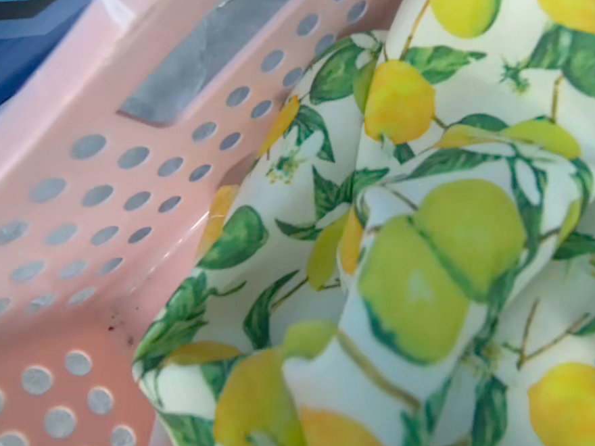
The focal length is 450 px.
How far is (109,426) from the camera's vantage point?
0.17 meters

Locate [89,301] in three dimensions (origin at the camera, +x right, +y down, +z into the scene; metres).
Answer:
(-0.073, 0.024, 0.185)

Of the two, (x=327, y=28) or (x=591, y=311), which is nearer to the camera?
(x=591, y=311)

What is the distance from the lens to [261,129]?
0.537ft

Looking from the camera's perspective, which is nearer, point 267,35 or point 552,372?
point 552,372

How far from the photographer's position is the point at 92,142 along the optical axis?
12.2cm

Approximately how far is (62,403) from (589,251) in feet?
0.53

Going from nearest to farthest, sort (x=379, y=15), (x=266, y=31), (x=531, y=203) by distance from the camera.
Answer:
(x=531, y=203), (x=266, y=31), (x=379, y=15)

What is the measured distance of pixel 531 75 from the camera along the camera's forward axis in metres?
0.10

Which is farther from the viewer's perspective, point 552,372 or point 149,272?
point 149,272

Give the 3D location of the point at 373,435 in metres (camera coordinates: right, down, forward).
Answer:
(0.012, 0.029, 0.073)

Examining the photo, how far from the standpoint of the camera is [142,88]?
12.7cm

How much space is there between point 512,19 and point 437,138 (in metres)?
0.03

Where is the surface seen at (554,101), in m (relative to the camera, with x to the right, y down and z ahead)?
(0.060, -0.026, 0.096)

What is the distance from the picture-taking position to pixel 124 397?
0.18 m

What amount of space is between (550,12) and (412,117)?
0.04 m

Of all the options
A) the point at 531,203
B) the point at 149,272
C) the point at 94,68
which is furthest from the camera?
the point at 149,272

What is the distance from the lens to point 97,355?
7.27 inches

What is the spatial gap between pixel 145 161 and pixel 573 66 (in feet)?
0.39

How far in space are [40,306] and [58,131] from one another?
0.07m

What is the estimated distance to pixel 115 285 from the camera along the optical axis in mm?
188

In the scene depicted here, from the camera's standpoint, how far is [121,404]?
0.589 feet

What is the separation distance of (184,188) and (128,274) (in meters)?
0.04
